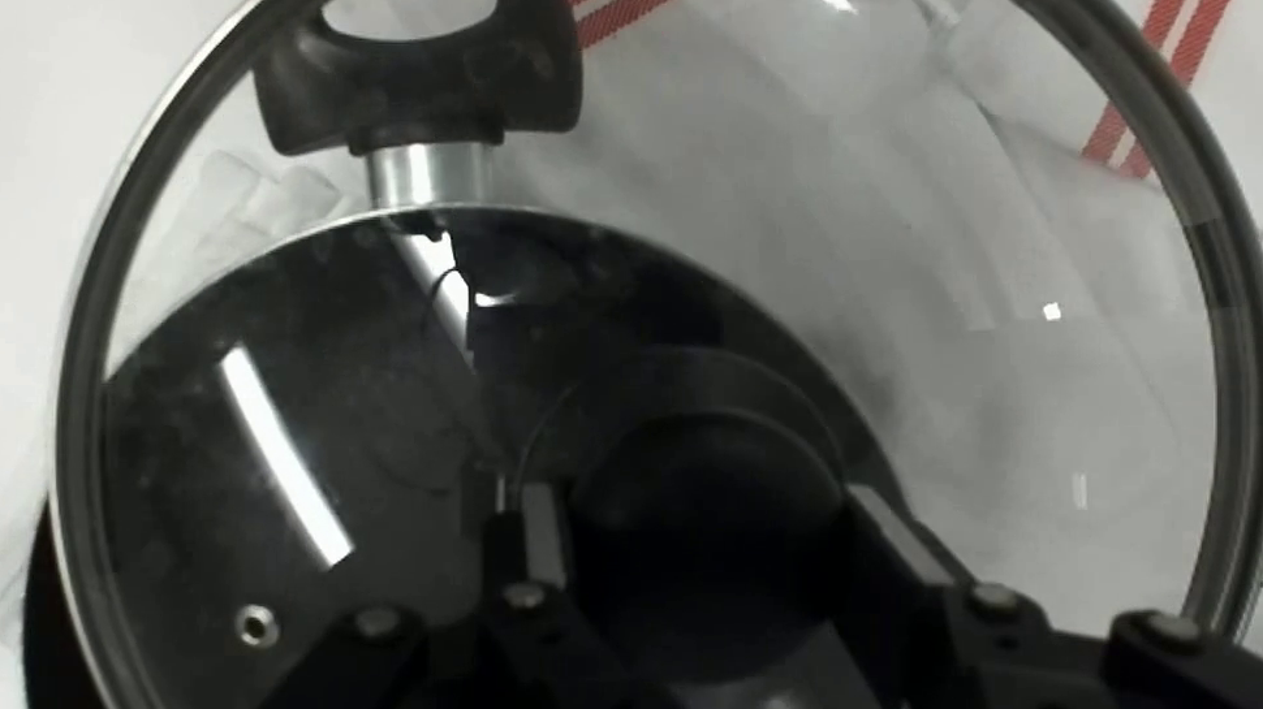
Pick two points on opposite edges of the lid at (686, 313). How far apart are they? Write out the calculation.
Real size ≈ 24.5 cm
Edge pixels: (57, 408), (1252, 229)
Apparent size = √((1252 - 57)² + (408 - 229)²) = 1208 px
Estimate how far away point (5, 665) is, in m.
0.380
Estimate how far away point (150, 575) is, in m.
0.210
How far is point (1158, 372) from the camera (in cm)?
34.6
